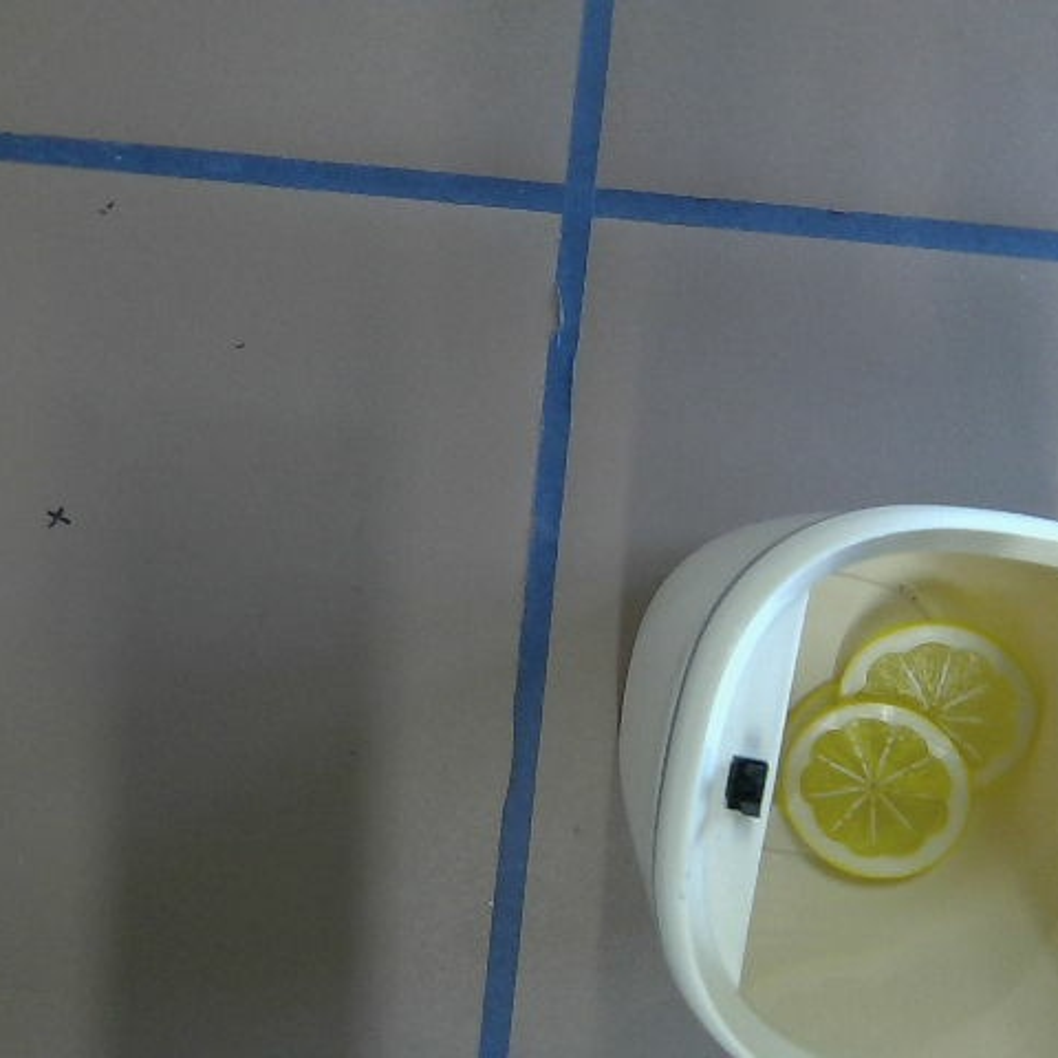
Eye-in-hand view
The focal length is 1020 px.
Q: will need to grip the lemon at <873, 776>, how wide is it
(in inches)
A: 2.5 in.
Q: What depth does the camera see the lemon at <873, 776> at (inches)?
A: 13.2 in.
